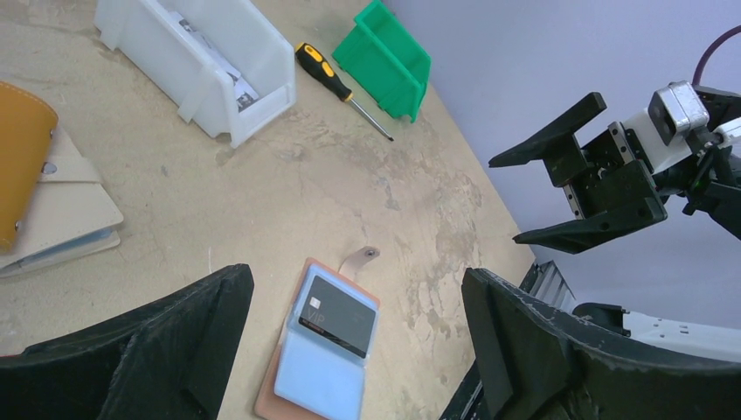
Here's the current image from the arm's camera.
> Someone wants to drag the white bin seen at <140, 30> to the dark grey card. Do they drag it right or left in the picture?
right
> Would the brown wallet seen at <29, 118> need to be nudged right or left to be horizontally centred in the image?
right
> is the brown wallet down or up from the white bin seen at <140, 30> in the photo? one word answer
down
